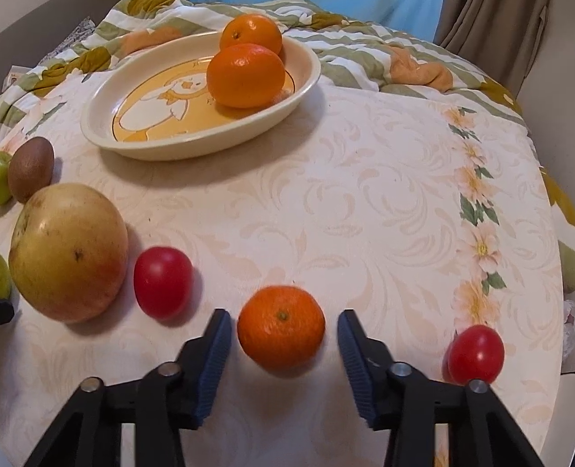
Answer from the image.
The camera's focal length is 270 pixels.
Prompt: The small orange mandarin at [281, 332] and the round table at [371, 212]: which is further from the camera?
Response: The round table.

Prompt: Does the spot at [83, 358] fall at a range of less than 20 cm from the camera? Answer yes or no.
Response: Yes.

Prompt: Measure the spot at [315, 461] to the round table at [371, 212], straight line.
Response: 13.8 cm.

Prompt: Camera-wise, the spot at [346, 286] or the spot at [420, 154], which is closer?
Response: The spot at [346, 286].

